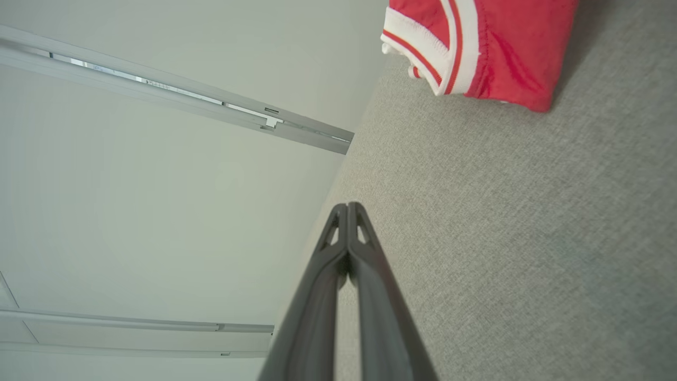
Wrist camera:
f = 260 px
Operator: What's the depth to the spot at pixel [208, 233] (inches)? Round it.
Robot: about 32 inches
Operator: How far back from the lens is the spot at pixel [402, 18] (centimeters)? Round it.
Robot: about 18 centimeters
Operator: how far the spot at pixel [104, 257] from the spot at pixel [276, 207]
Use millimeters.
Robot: about 588 millimeters
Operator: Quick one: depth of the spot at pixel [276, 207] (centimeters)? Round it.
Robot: about 81 centimeters
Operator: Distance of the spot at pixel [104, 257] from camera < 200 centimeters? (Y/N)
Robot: Y
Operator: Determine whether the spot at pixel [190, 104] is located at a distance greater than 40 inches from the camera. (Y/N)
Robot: N
